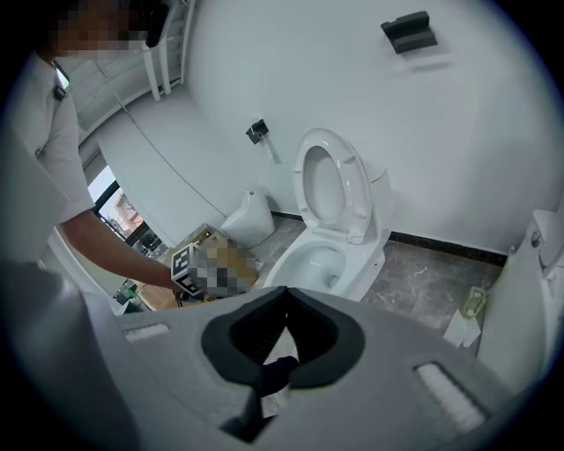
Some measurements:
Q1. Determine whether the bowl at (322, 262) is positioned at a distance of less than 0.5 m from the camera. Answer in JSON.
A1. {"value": false}

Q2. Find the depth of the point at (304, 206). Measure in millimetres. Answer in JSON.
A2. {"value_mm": 618}

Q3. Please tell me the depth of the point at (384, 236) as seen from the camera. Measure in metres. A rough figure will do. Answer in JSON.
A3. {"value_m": 0.47}

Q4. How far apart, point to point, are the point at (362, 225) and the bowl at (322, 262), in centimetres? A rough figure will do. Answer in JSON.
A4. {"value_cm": 33}

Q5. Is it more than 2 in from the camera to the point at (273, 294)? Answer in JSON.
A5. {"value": true}

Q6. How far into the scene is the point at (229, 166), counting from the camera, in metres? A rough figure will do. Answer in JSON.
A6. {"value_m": 1.80}

